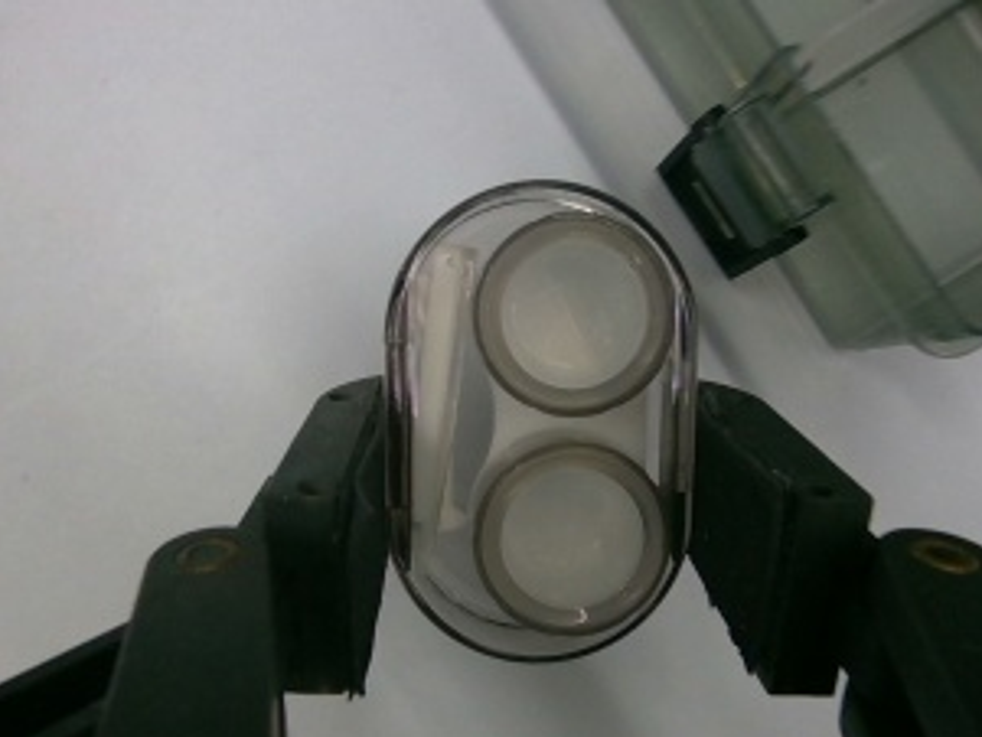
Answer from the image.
> the case at (536, 419) how wide
Measure in m. Roughly is fine.
It measures about 0.04 m.
> Farther one, the box at (928, 148) or the case at (536, 419)?
It would be the box.
> How long is the case at (536, 419), as best you can tell? Measure in m. Roughly is fine.
Best guess, 0.06 m.
